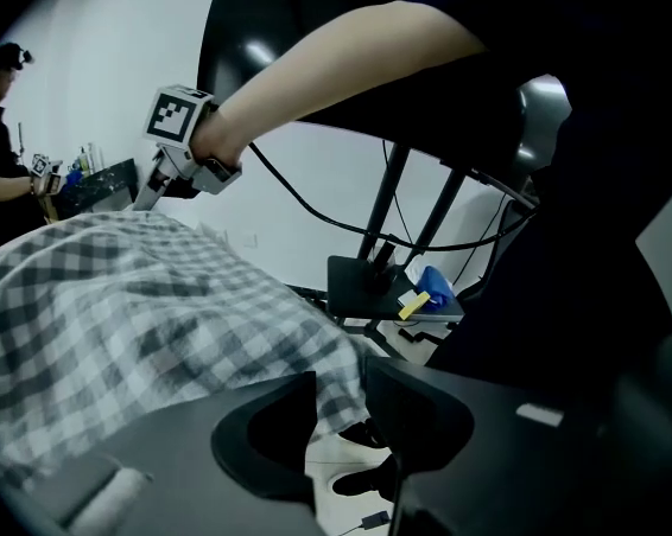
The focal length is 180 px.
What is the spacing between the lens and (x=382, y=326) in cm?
116.1

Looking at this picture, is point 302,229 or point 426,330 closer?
point 302,229

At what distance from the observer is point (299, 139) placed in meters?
0.654

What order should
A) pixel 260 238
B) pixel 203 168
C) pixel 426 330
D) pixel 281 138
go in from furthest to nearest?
pixel 426 330
pixel 260 238
pixel 281 138
pixel 203 168

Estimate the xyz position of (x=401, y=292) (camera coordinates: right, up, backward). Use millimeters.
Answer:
(206, -75, -536)

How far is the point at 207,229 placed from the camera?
0.912m

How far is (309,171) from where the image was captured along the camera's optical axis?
2.419 feet

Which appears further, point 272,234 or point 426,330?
point 426,330

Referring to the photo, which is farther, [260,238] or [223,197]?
[260,238]

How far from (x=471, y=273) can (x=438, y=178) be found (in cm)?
66.6

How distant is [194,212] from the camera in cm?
84.5

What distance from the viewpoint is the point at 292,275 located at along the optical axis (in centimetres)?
110.8

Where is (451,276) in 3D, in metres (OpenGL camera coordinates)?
(0.747, -0.053, -1.036)

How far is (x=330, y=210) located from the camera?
2.782ft

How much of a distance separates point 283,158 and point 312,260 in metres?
0.554

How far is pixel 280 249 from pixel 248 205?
0.293 metres

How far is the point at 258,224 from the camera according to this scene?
899 millimetres

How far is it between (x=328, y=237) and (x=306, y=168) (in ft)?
1.174

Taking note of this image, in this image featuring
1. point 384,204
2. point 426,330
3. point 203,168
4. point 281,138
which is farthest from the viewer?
point 426,330

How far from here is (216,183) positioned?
0.231 meters

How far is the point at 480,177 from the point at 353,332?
93.7 cm

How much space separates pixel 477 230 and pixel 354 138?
31.63 inches

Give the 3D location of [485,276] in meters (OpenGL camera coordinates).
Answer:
(0.745, -0.039, -0.742)
